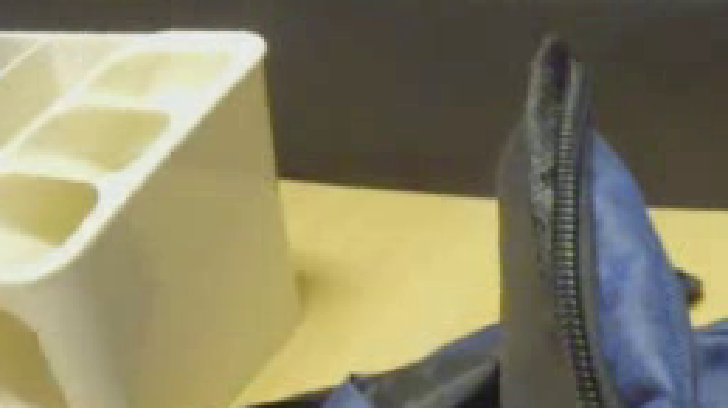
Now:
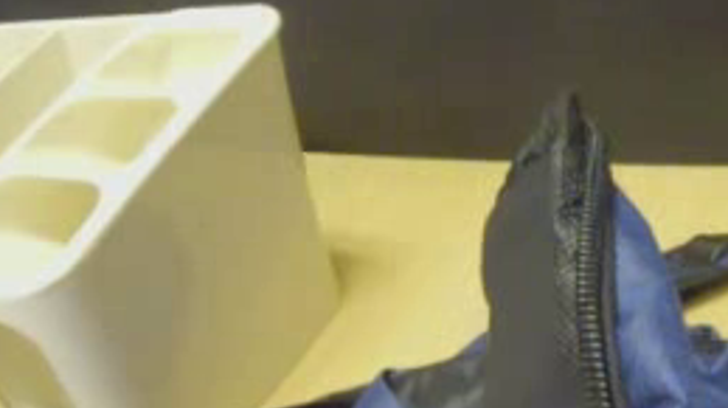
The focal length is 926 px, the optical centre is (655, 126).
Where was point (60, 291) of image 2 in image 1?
[59, 281]
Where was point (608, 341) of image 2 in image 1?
[591, 329]
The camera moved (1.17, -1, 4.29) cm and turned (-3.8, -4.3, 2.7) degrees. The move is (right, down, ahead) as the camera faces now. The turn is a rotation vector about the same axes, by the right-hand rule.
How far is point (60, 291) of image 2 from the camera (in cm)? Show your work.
Same point in image 1: (59, 281)
Lens distortion: too large to triangulate
Depth by eye ≈ 29.3 cm
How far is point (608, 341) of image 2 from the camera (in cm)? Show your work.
Same point in image 1: (591, 329)
Lens distortion: too large to triangulate
Depth by eye ≈ 14.3 cm
